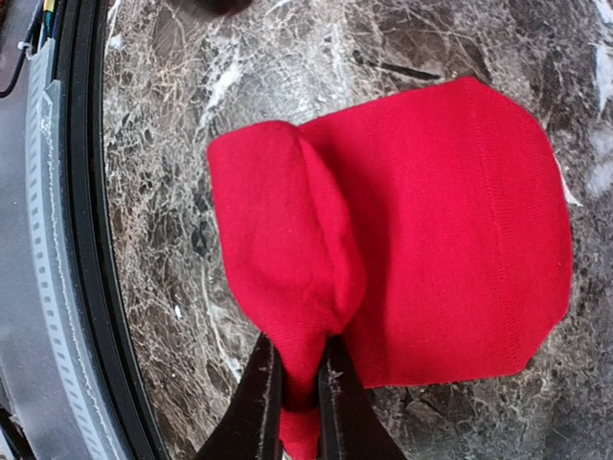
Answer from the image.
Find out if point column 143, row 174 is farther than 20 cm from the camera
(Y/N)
N
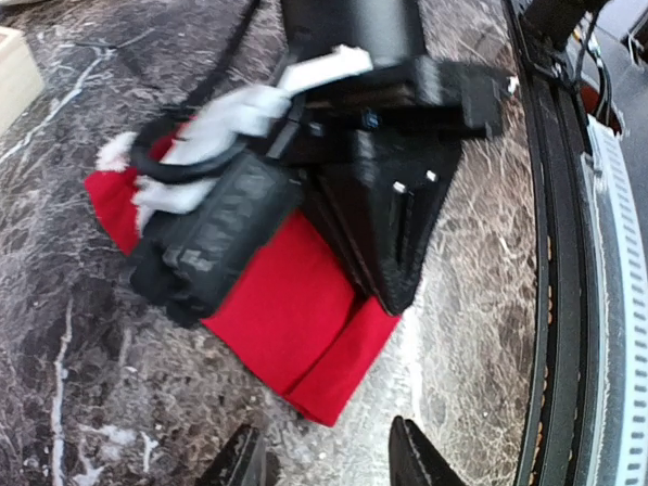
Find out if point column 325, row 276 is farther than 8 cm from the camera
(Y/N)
Y
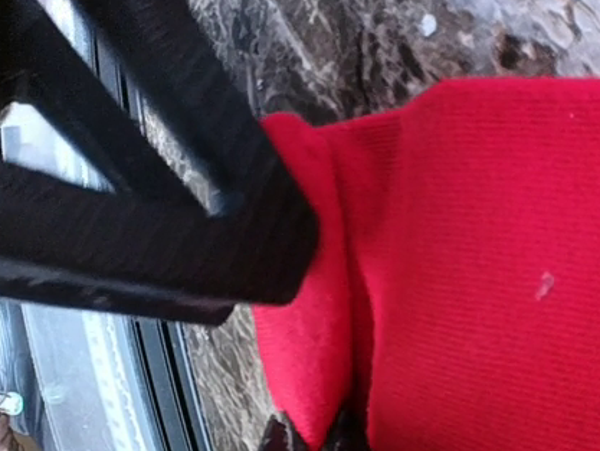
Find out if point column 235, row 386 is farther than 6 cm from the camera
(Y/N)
Y
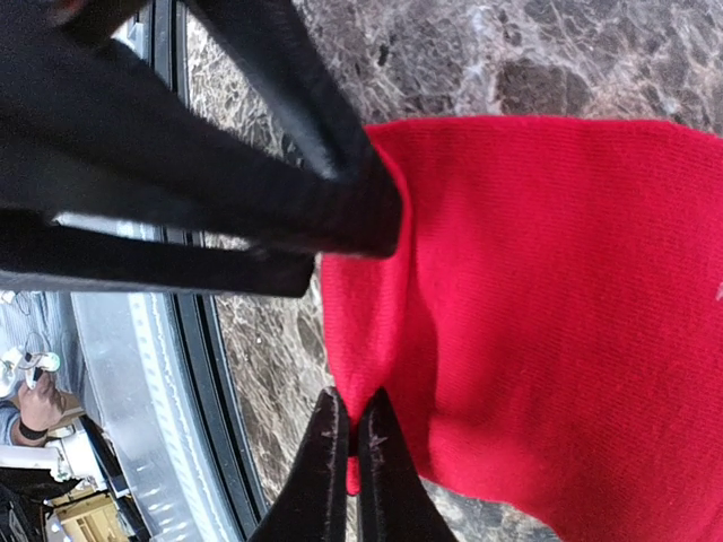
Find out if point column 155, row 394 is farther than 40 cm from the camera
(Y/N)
N
